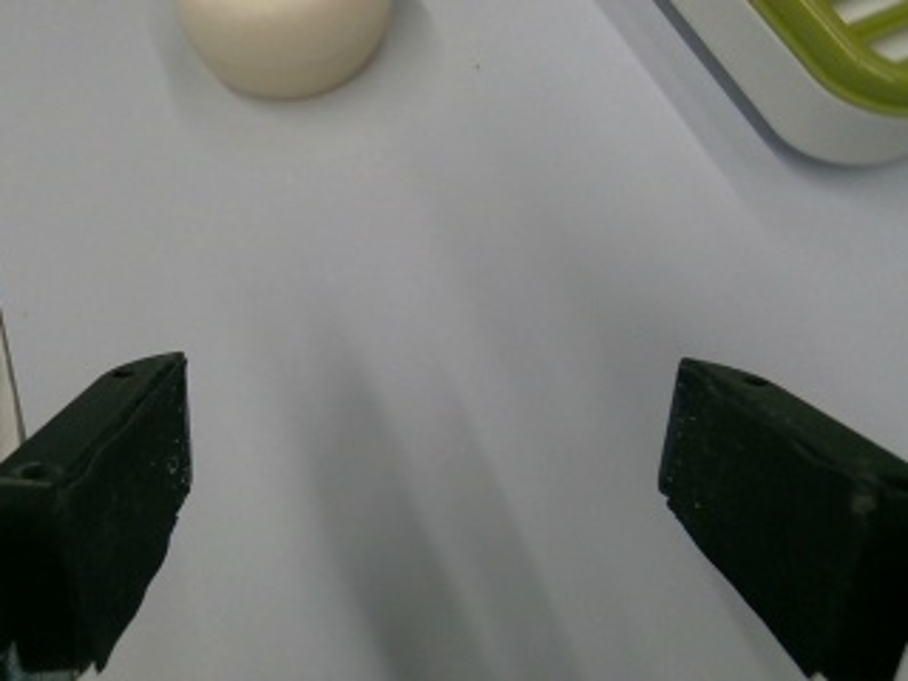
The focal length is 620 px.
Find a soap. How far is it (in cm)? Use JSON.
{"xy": [282, 43], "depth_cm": 17.0}
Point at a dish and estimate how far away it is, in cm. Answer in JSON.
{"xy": [858, 69], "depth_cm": 14.1}
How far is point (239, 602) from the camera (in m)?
0.14
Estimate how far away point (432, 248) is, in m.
0.17
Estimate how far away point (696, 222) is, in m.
0.17
